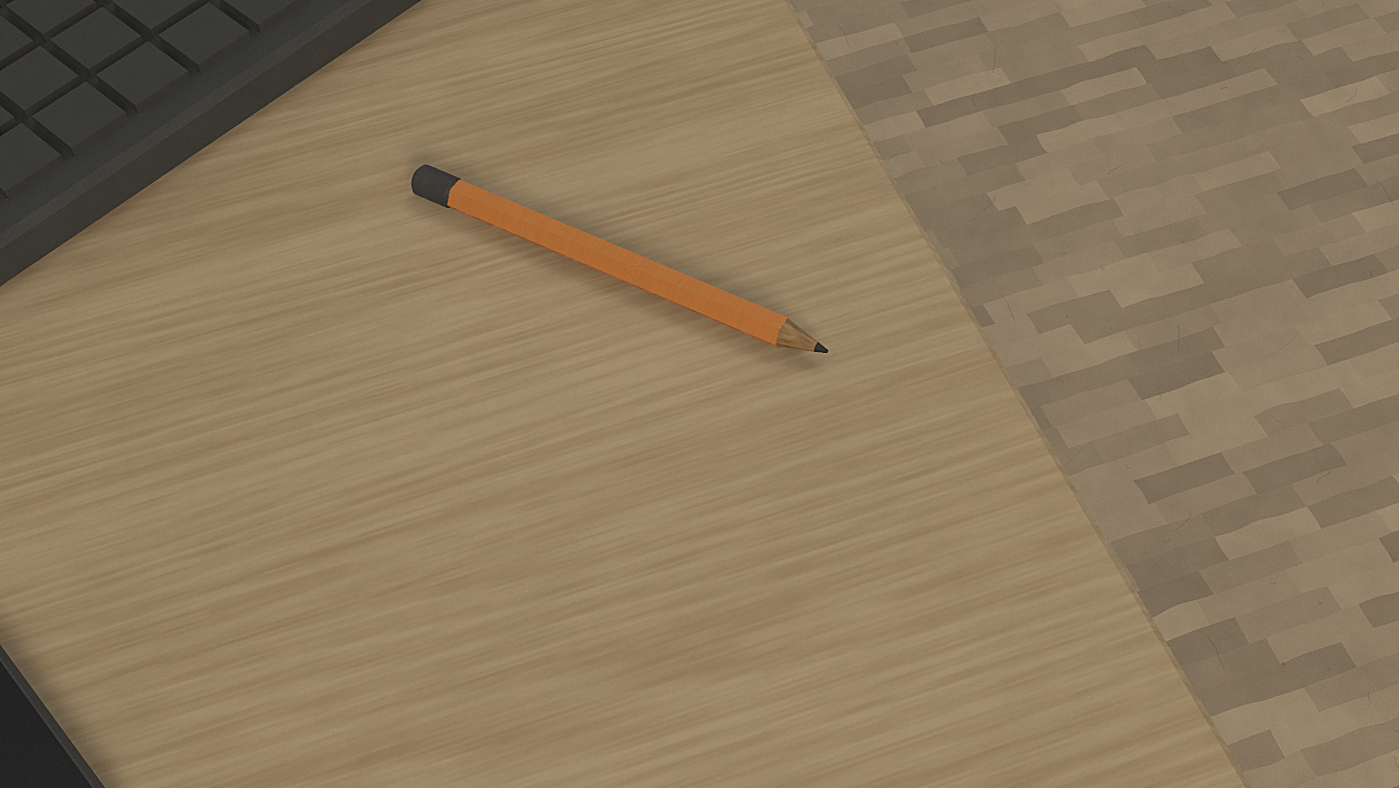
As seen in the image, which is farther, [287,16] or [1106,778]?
[287,16]

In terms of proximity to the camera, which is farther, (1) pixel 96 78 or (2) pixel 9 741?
(1) pixel 96 78

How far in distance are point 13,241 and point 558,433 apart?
0.14 metres

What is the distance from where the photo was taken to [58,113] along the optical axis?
50.9 cm

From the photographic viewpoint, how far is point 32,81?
51.6 cm

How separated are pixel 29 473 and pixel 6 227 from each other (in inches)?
2.49

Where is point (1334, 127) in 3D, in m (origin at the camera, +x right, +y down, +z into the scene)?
(0.405, -0.170, 1.353)

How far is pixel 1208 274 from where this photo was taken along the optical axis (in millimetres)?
1280

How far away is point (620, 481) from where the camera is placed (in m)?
0.46

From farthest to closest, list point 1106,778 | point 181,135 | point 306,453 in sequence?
point 181,135 → point 306,453 → point 1106,778

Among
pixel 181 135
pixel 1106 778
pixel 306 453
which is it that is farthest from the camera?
pixel 181 135

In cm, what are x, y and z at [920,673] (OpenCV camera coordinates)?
(4.4, 5.6, 42.5)

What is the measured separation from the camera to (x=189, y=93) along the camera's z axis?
51.6cm

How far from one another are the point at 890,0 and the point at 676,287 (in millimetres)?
999

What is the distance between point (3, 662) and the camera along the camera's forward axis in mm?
424

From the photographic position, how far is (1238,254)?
4.229 feet

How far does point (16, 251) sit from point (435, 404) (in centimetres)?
10.8

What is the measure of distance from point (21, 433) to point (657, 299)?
0.14 meters

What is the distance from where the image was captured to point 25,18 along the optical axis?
0.53 meters

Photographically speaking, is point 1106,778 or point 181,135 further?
point 181,135

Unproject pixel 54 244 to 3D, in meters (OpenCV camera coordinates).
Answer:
(-0.152, -0.035, 0.501)

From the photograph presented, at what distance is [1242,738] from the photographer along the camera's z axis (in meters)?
1.09

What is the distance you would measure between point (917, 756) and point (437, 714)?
0.314 feet
